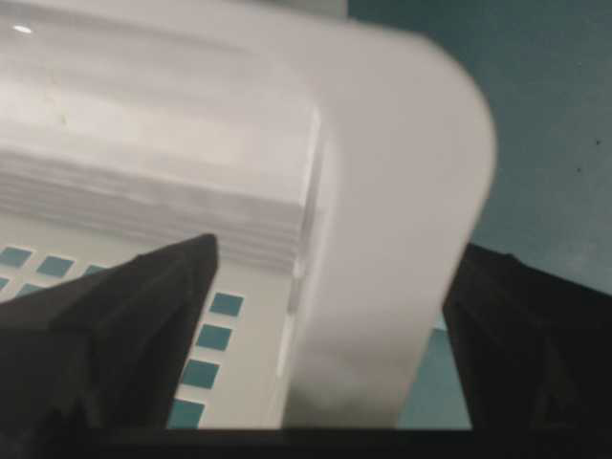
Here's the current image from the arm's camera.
Operator: I need the depth offset of the surface at 64,149 relative to the surface at 363,251, please. Tell me briefly.
Robot: Just about 0.127 m.
Operator: please estimate depth for the surface at 19,197
Tell me briefly.
Robot: 0.225 m or so.
Operator: Next, the distance between the surface at 77,264 and the surface at 513,101. Tell me briefly.
Robot: Somewhere around 0.153 m.
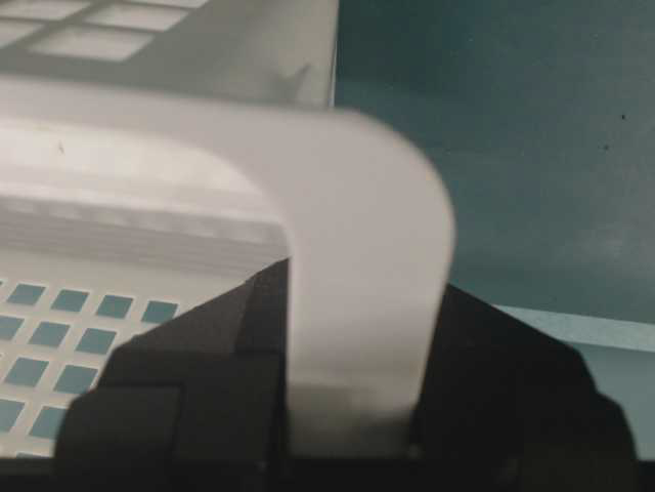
Operator: I need the depth offset of the surface at 475,196 relative to the surface at 282,210, please. Tell me briefly.
Robot: Just about 0.124 m.
Operator: please estimate depth for the surface at 644,138
Tell me briefly.
Robot: 0.185 m or so.
Operator: Next, the distance between the surface at 328,291 and the surface at 282,210. Tell me briefly.
Robot: Somewhere around 0.012 m.
